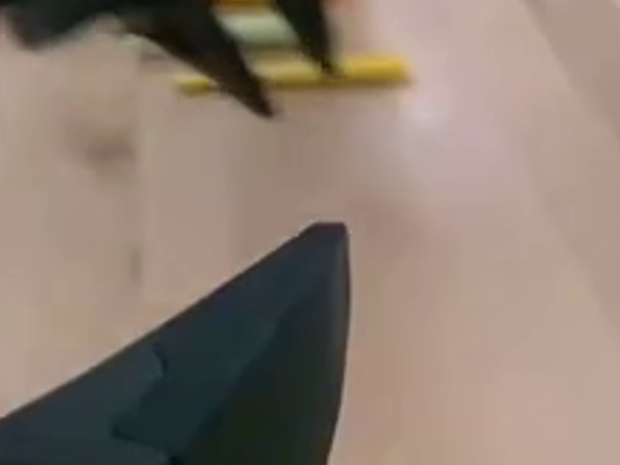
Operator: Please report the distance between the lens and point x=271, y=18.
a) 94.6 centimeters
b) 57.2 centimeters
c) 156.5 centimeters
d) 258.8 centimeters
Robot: b) 57.2 centimeters
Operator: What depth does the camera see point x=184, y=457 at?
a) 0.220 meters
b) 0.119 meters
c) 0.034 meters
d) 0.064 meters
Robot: d) 0.064 meters
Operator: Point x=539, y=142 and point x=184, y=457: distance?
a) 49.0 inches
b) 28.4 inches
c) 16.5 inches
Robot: c) 16.5 inches
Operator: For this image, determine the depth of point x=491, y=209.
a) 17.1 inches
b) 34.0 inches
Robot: a) 17.1 inches
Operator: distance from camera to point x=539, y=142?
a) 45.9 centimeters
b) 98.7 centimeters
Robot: a) 45.9 centimeters
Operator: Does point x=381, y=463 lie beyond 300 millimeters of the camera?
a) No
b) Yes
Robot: b) Yes
